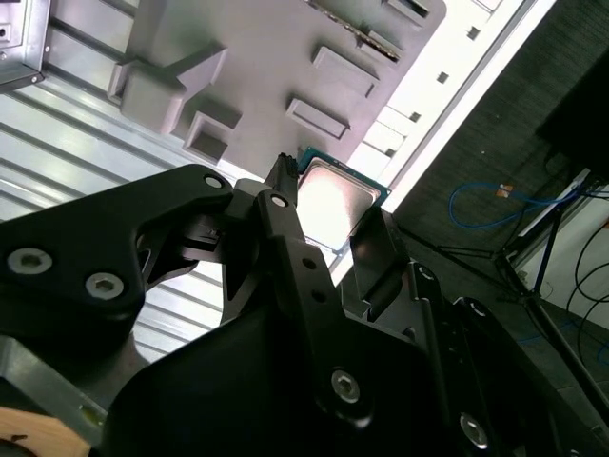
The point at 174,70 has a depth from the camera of 21.8cm.
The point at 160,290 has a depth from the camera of 47.1cm.
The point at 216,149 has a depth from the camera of 34.4cm.
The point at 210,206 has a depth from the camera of 10.4cm.
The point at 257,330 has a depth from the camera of 7.6cm.
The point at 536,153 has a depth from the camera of 123.3cm.
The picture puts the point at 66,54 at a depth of 32.8cm.
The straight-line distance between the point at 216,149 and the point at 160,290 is 22.2cm.
